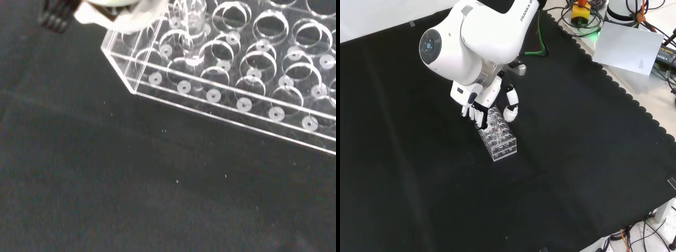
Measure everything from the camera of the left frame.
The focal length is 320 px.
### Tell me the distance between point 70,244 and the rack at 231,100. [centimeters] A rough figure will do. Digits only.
16

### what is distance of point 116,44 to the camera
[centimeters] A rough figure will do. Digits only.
19

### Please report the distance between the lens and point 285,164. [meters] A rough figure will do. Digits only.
0.23

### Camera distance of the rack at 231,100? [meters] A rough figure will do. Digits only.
0.24

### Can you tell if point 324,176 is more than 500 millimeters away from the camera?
Nope.

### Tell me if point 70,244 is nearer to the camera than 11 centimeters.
Nope.

